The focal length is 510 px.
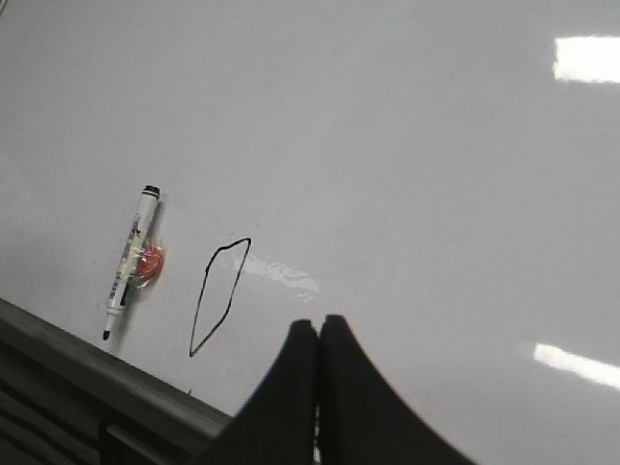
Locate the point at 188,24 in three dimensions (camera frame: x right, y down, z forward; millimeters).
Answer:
(-128, -220, 541)

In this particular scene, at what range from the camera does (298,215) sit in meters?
0.405

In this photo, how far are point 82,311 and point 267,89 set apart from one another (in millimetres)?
273

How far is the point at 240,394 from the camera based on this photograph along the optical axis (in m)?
0.387

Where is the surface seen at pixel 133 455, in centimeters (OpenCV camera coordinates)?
(-17.9, 22.5, 53.4)

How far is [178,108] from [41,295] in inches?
9.27

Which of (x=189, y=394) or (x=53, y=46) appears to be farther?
(x=53, y=46)

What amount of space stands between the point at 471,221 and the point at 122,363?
0.315 meters

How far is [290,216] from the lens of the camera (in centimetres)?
40.9

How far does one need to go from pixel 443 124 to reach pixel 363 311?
0.146 m

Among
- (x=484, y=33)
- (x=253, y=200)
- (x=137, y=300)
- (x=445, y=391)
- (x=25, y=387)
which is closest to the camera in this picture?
(x=445, y=391)

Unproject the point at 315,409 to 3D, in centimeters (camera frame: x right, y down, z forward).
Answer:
(0.1, 2.9, 8.4)

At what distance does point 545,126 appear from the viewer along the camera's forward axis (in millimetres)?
329

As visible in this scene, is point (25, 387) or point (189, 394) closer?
point (189, 394)

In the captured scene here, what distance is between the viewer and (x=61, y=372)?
511mm

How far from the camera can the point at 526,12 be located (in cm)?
35.6

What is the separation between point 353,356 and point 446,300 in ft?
0.822

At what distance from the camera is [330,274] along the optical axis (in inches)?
14.86

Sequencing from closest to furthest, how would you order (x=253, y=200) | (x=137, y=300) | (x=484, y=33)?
(x=484, y=33), (x=253, y=200), (x=137, y=300)

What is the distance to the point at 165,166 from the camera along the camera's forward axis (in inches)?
19.55

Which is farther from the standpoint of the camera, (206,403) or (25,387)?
(25,387)

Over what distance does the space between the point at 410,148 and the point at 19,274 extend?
440mm

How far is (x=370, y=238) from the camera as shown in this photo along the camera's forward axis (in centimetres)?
37.0
